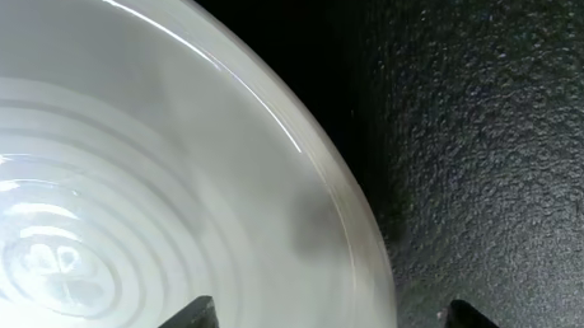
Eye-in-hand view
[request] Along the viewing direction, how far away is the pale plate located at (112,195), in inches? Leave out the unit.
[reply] 4
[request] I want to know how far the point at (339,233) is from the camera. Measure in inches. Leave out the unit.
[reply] 4
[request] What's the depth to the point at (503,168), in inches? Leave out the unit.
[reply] 4
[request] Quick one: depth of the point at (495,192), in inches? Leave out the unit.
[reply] 4
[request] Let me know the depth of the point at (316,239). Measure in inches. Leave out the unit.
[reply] 4
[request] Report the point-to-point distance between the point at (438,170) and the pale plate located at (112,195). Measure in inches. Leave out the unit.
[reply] 3
